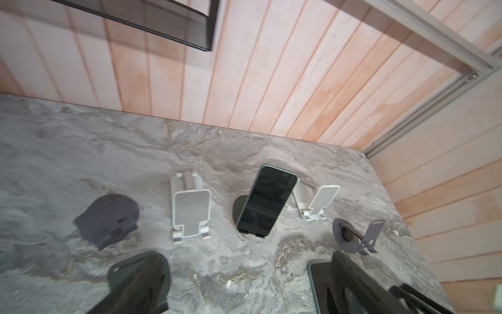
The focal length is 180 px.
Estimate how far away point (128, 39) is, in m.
0.34
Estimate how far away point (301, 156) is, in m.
0.59
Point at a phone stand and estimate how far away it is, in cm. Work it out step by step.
Location: (190, 197)
Endpoints: (172, 208), (210, 206)
Span in the image = √((210 − 172)² + (208 − 206)²) = 38 px
Physical span ≈ 6.6 cm
Depth = focal length × physical span / span in the image = 180 × 6.6 / 38 = 31.3 cm
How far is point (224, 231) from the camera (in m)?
0.37
